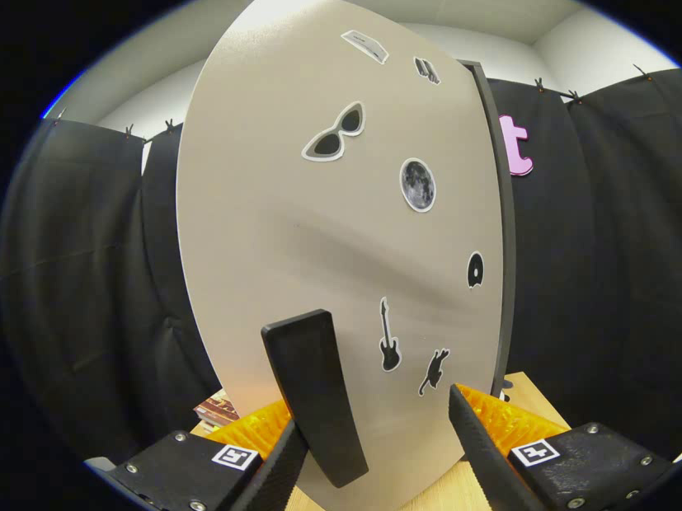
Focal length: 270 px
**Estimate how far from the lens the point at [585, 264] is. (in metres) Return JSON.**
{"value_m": 0.682}

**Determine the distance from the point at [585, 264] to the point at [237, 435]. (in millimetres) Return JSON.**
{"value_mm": 1102}

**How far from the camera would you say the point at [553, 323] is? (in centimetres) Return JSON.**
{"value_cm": 71.9}

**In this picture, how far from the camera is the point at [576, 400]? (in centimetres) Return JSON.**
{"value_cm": 65.7}

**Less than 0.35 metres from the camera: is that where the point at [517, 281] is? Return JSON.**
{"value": false}

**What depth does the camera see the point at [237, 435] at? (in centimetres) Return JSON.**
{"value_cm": 8.2}

